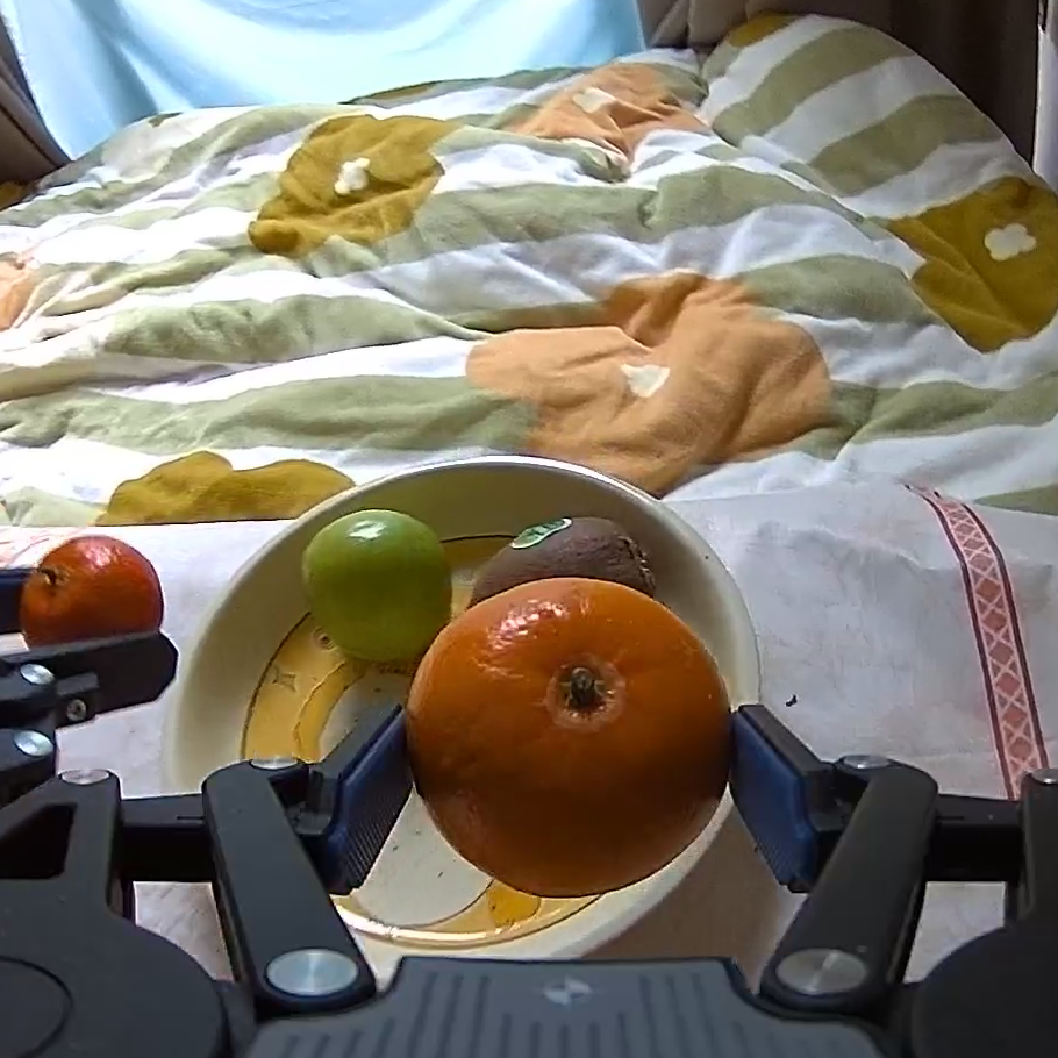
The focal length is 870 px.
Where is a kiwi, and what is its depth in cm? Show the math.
Pixel: (560, 549)
Edges: (487, 561), (644, 555)
Apparent span = √((644 − 487)² + (561 − 555)²) = 157 px
Actual span ≈ 5.3 cm
Distance from the camera = focal length × actual span ÷ apparent span = 870 × 5.3 ÷ 157 = 29.4 cm
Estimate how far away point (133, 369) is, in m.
0.81
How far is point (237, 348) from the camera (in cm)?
79.9
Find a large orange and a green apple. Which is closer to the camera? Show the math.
Large orange: at (566, 712), depth ≈ 12.2 cm
Green apple: at (379, 574), depth ≈ 28.9 cm
Depths: 12.2 < 28.9
Closer: large orange
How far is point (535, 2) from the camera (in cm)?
126.1
